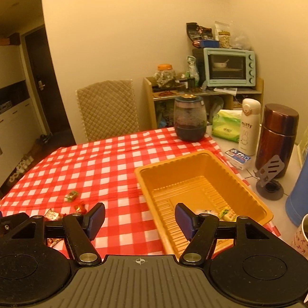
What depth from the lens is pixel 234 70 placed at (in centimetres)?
115.7

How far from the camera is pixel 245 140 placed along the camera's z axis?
0.528 m

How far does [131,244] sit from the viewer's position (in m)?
0.328

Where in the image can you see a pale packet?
[206,211]

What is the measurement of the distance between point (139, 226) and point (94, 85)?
1.109 metres

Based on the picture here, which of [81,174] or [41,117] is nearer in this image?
[81,174]

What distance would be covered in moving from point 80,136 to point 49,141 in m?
1.681

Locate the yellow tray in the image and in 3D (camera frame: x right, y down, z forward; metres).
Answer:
(247, 189), at (0.200, 0.072, 0.336)

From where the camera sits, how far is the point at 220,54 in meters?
1.069

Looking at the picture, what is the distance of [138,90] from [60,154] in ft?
3.059

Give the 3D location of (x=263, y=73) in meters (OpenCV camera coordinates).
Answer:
(0.850, -0.629, 1.075)

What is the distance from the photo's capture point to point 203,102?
60.0 cm

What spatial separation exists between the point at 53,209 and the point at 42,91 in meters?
3.109

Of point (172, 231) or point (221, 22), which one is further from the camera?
point (221, 22)

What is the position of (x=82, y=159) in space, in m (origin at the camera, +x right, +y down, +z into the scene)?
(-0.274, 0.019, 0.637)

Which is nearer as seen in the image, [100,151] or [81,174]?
[81,174]

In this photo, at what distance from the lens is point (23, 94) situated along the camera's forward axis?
7.772 ft

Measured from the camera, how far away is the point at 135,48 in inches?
49.39

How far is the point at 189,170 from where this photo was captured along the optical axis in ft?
1.558
